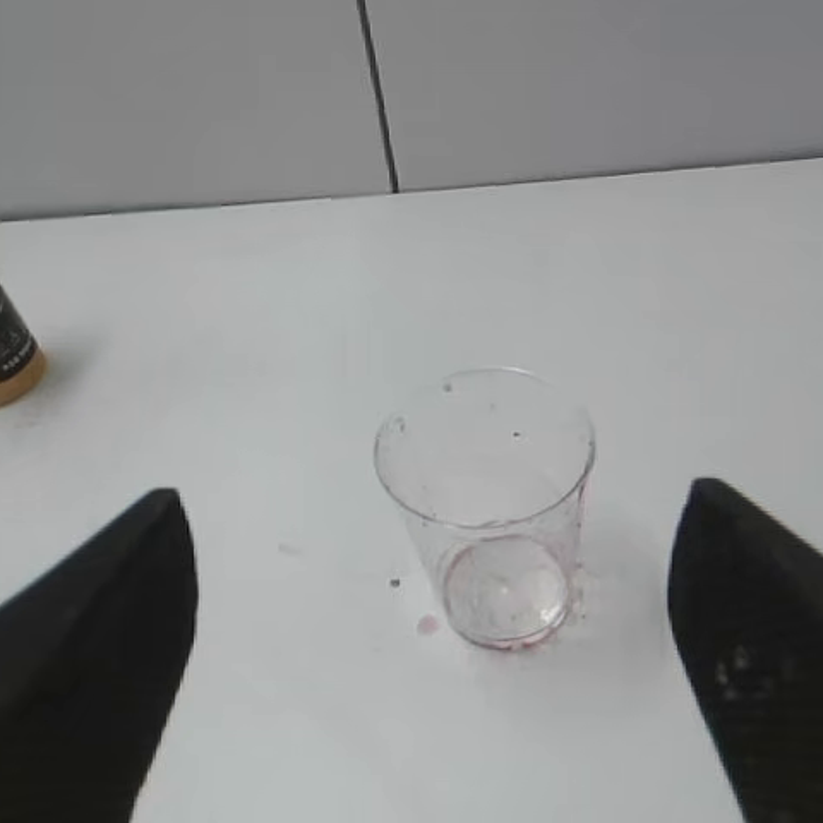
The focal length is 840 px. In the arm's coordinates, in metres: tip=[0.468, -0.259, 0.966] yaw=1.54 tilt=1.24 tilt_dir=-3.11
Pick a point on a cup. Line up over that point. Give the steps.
Cup: at (486, 506)
Where the gripper would land: below the image
Gap right in the image ≈ -0.007 m
Gap up in the image ≈ 0.153 m
Image right, in the arm's axes = (cos(yaw), sin(yaw)) = (cos(1.54), sin(1.54)) = (0.031, 1.000)
Image up, in the arm's axes = (-sin(yaw), cos(yaw)) = (-1.000, 0.031)
Move = gap right × image right + gap up × image up = -0.007 × (0.031, 1.000) + 0.153 × (-1.000, 0.031) = (-0.153, -0.002) m
New position = tip + move = (0.468, -0.259) + (-0.153, -0.002) = (0.315, -0.261) m
Length of the move = √((-0.153)² + (-0.002)²) = 0.153 m
Lined up before moving (within 0.02 m)? 0.153 ≥ 0.02, so no
